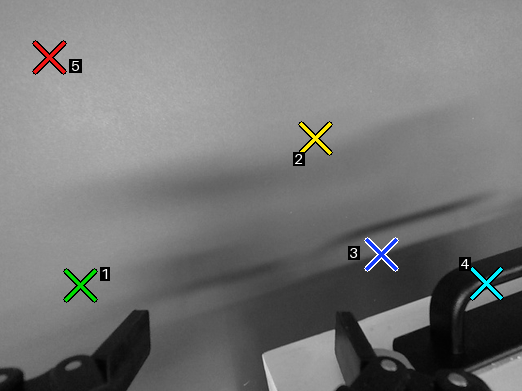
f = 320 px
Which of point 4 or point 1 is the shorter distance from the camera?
That would be point 4.

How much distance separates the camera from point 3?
Roughly 0.308 m.

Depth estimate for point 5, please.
That's 0.204 m.

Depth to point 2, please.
The depth is 0.267 m.

